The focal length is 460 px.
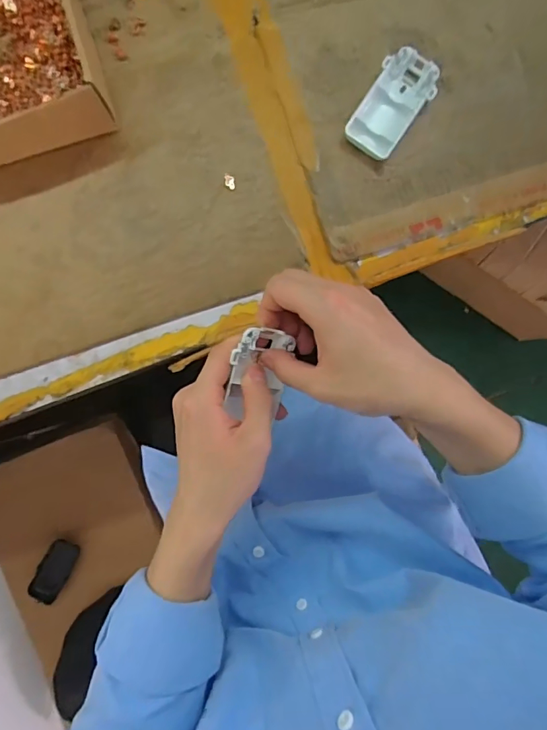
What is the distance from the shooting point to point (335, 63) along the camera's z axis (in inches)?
16.17

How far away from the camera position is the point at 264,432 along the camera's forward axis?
32.1 centimetres

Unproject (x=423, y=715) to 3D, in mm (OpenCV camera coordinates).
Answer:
(82, 191, 252)

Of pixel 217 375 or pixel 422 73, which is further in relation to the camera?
pixel 422 73

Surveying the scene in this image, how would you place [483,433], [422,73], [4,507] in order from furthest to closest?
1. [4,507]
2. [422,73]
3. [483,433]

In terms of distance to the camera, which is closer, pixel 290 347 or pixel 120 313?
pixel 290 347

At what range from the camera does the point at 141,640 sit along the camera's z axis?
0.330 metres

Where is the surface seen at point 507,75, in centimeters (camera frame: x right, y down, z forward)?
(21.1, -26.1, 41.5)

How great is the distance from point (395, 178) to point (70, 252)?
0.975ft

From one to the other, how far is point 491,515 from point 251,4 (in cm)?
46.9

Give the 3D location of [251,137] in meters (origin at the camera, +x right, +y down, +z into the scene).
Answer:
(-0.020, -0.203, 0.410)

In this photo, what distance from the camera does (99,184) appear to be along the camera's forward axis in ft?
1.358

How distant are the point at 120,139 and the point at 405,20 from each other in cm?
27.6

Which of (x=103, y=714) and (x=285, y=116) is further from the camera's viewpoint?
(x=285, y=116)

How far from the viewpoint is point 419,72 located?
1.339 feet

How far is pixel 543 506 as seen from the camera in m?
0.318

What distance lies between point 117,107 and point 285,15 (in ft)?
0.549

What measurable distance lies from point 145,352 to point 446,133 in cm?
33.7

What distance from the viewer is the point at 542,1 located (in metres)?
0.412

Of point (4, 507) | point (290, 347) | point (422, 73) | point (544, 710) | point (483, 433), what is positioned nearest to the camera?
point (544, 710)

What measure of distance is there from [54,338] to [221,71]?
0.918ft

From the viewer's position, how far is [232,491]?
31.5 cm

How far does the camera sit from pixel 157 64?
0.411m
